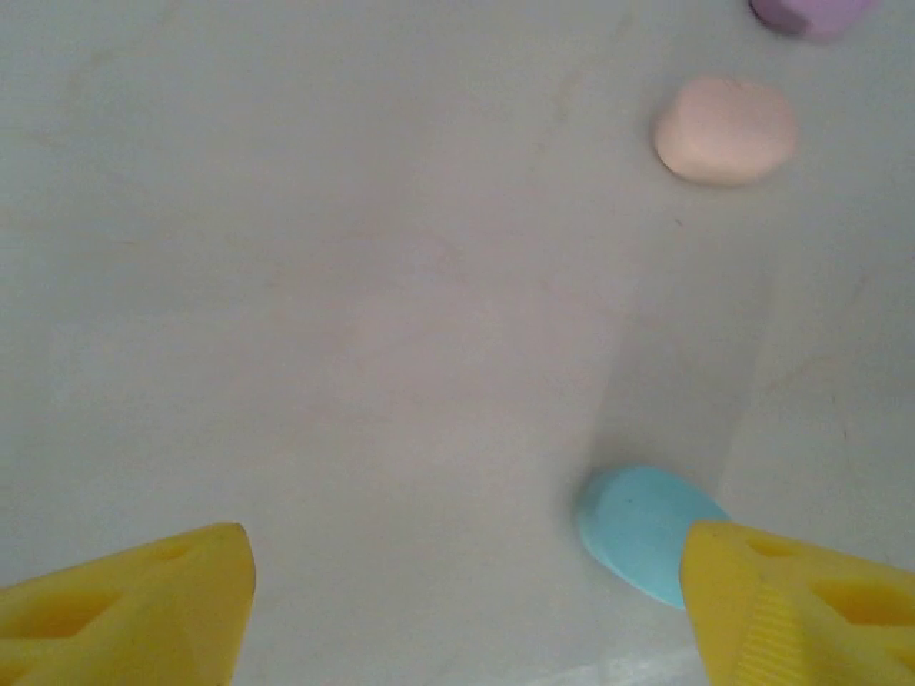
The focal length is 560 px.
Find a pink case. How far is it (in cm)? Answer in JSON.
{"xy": [724, 127], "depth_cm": 23.2}
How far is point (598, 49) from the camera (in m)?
0.257
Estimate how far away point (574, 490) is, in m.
0.217
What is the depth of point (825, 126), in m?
0.276
